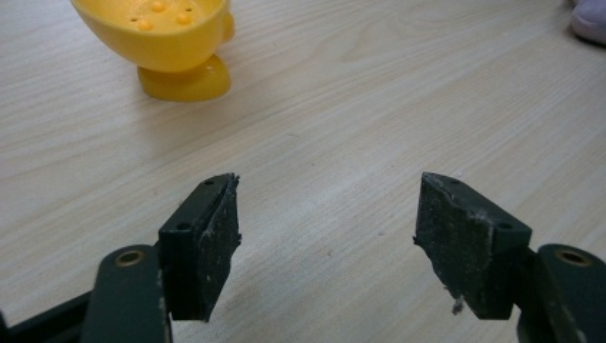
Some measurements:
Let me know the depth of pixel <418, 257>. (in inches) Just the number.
5.2

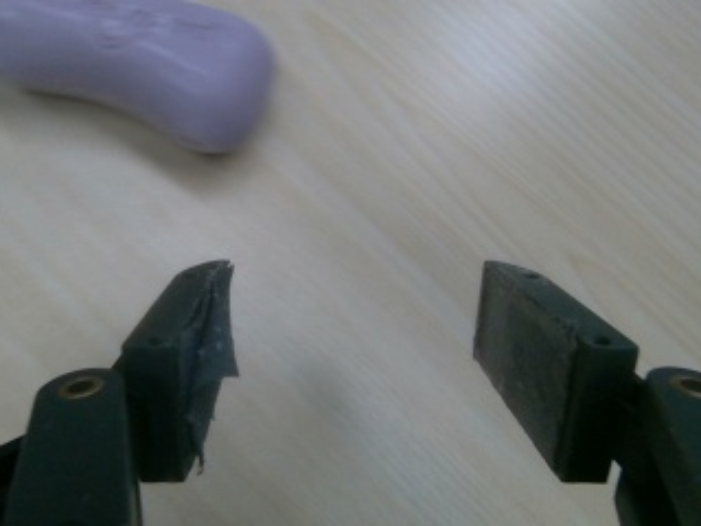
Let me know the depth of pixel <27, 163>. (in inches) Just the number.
5.7

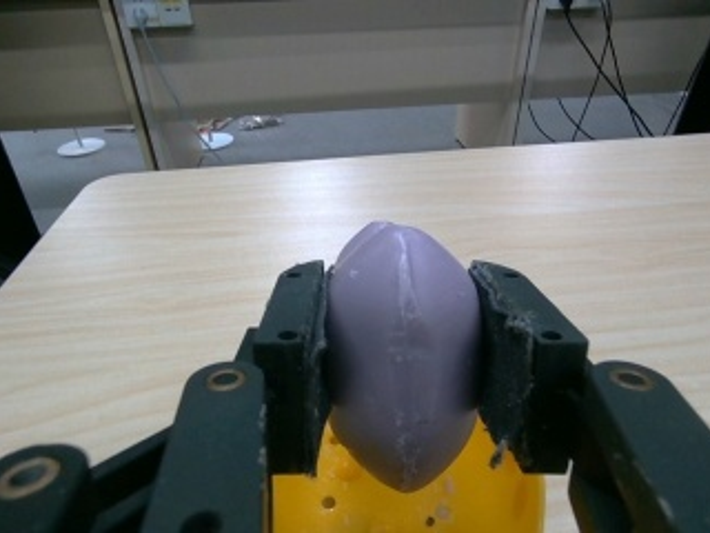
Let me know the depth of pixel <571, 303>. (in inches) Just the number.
9.2

